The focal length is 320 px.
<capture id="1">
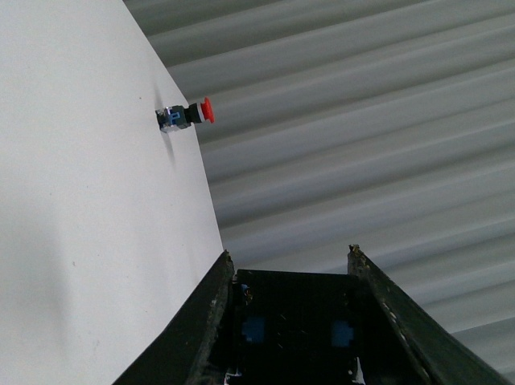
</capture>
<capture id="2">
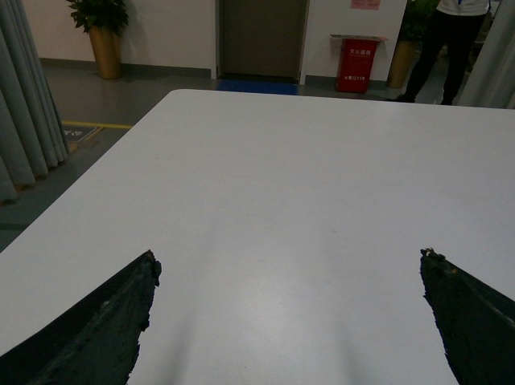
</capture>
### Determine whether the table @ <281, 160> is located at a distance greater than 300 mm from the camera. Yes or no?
yes

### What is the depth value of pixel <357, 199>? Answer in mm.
343

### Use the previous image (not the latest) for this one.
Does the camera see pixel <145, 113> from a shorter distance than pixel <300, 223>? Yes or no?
yes

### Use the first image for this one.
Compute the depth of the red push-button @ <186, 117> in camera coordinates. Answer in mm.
459

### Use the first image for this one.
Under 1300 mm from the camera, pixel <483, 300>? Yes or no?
yes

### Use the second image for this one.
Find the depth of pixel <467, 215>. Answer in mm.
327

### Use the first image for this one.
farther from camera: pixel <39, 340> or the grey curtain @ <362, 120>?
grey curtain @ <362, 120>

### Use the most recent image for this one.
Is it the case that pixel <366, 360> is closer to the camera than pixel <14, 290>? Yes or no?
yes

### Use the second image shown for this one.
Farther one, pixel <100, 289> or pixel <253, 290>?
pixel <253, 290>

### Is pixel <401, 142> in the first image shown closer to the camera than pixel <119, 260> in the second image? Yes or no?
no

